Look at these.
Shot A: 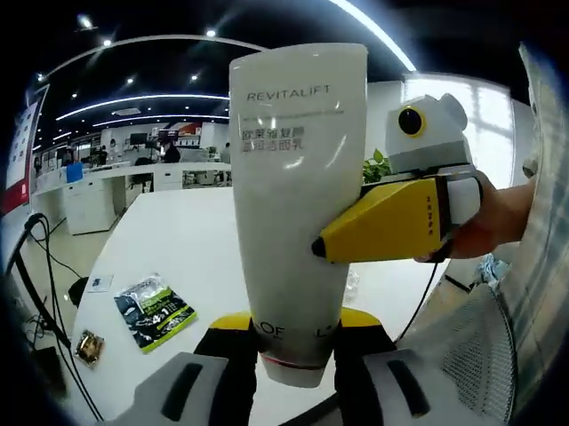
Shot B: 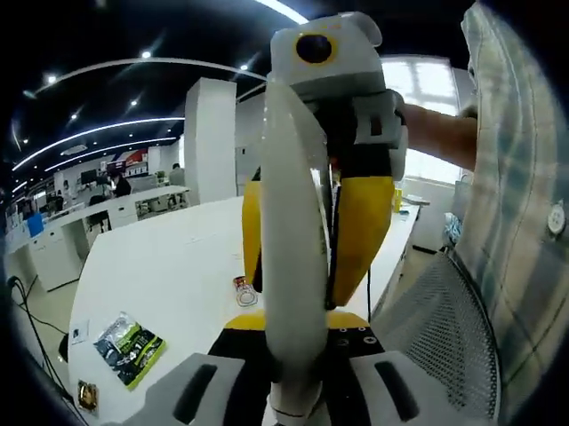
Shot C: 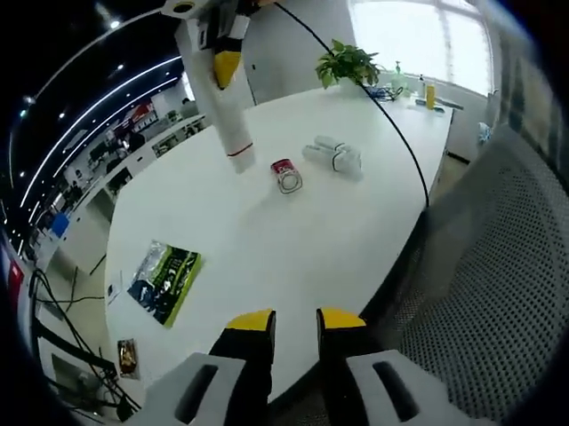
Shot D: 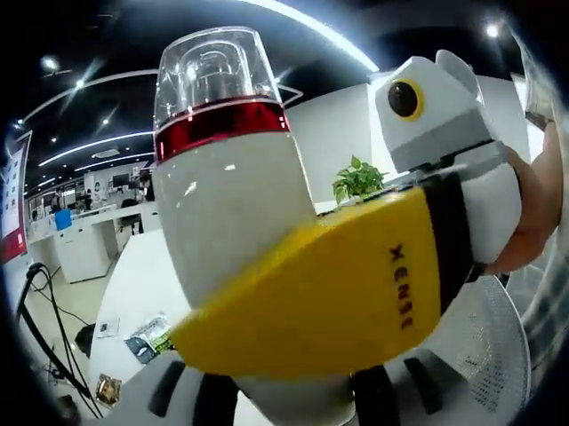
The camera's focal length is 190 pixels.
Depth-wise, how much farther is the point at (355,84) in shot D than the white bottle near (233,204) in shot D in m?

2.221 m.

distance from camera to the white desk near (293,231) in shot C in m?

0.243 m.

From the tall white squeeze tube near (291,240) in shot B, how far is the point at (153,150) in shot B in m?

6.757 m.

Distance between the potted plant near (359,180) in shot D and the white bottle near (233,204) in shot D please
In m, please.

1.145 m.

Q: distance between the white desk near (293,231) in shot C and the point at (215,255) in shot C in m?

0.112 m.

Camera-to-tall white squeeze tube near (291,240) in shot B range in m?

0.061 m.

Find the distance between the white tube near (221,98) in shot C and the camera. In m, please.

0.172 m.

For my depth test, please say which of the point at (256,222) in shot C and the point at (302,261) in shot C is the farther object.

The point at (256,222) in shot C.

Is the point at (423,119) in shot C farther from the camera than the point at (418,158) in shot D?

Yes.

